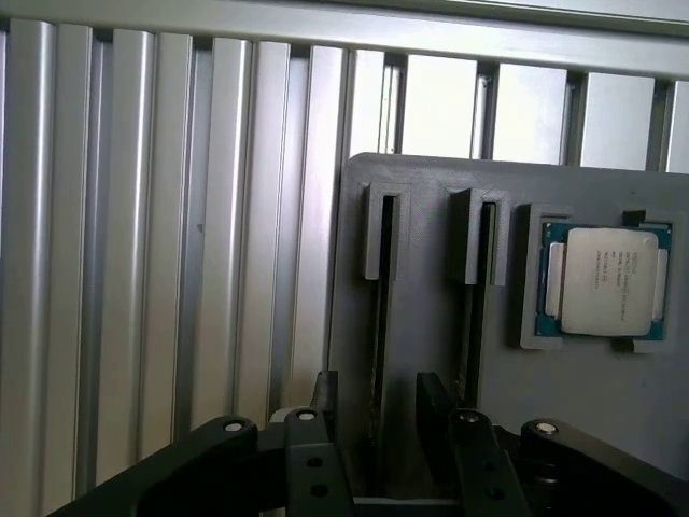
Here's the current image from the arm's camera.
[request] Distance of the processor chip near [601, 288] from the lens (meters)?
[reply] 0.165 meters
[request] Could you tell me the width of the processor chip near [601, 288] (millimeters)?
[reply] 51 millimeters
